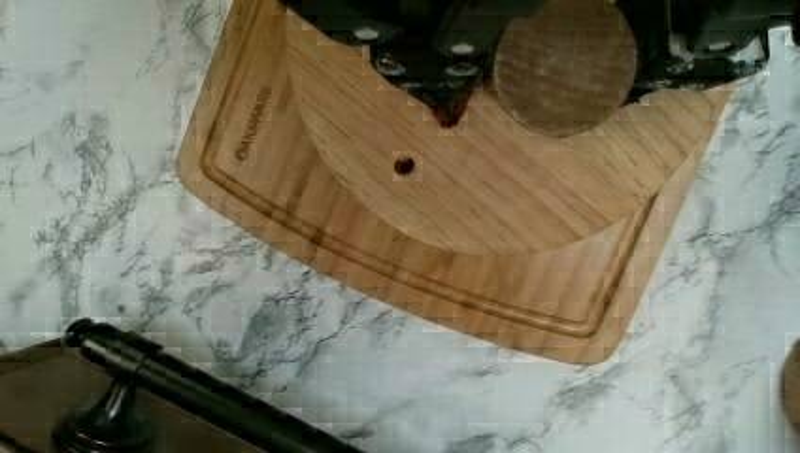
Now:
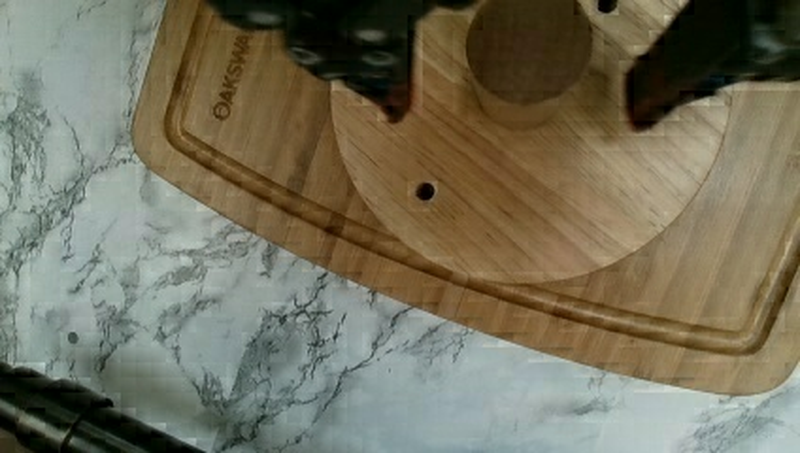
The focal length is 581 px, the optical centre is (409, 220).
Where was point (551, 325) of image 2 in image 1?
[460, 312]
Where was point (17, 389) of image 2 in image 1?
[104, 337]
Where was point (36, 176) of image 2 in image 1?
[99, 189]
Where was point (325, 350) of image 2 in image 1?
[306, 324]
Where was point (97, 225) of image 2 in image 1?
[144, 227]
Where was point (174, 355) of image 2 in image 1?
[197, 324]
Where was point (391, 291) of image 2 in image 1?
[355, 285]
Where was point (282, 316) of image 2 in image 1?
[276, 299]
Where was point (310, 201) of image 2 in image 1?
[301, 219]
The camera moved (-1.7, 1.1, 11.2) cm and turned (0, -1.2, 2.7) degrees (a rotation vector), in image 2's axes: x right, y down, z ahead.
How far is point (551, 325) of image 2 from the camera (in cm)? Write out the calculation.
In image 1: (460, 312)
Lens distortion: small
Without the rotation = (460, 312) rotated by (0, 1.2, -2.7) degrees = (477, 309)
Shift in x = 477 - 551 = -74 px
Pixels from centre = 477 - 409 = 68 px
Depth = (focal length * move right - pixels from centre * move ahead) / shift = (581 * (-1.7) - 68 * 11.2) / (-74) = (-987.7 - 761.6) / (-74) = -1749.3 / (-74) = 23.6 cm
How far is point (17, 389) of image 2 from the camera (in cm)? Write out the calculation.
In image 1: (104, 337)
Lens distortion: small
Without the rotation = (104, 337) rotated by (0, 1.2, -2.7) degrees = (125, 350)
Shift in x = 125 - 17 = 108 px
Pixels from centre = 125 - 409 = -284 px
Depth = (focal length * move right - pixels from centre * move ahead) / shift = (581 * (-1.7) - (-284) * 11.2) / 108 = (-987.7 - (-3180.8)) / 108 = 2193.1 / 108 = 20.3 cm
